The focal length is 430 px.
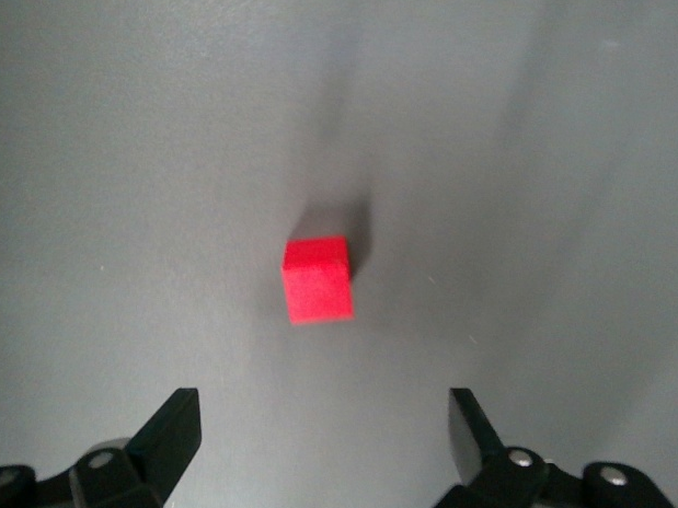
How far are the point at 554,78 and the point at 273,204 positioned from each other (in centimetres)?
16.0

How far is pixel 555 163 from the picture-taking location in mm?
229

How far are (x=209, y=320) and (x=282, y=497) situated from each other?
7.01 inches

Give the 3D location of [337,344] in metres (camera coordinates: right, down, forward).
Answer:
(-0.001, 0.060, 0.282)

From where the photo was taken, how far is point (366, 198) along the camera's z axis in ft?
0.787

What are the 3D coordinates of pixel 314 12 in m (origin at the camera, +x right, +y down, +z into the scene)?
(-0.011, -0.114, 0.199)

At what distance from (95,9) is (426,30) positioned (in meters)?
0.156

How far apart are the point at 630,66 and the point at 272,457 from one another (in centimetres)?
34.0

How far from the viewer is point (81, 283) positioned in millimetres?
260

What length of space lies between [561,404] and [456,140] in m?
0.210

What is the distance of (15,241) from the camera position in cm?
24.7

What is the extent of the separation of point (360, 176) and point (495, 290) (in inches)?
4.44

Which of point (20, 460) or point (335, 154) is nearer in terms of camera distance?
point (335, 154)

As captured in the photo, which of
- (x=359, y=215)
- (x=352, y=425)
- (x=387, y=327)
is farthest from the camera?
(x=352, y=425)

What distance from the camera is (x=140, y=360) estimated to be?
0.936 ft

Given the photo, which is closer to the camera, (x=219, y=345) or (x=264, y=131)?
(x=264, y=131)

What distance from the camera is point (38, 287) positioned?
0.855 feet

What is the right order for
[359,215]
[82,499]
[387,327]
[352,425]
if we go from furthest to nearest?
[352,425] > [387,327] > [359,215] > [82,499]

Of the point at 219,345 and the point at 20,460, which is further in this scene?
the point at 20,460

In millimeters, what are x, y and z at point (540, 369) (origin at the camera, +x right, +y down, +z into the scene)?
(139, 80, 289)

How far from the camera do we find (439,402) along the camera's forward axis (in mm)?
304

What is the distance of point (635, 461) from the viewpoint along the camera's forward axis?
326mm

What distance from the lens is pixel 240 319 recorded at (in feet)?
0.892
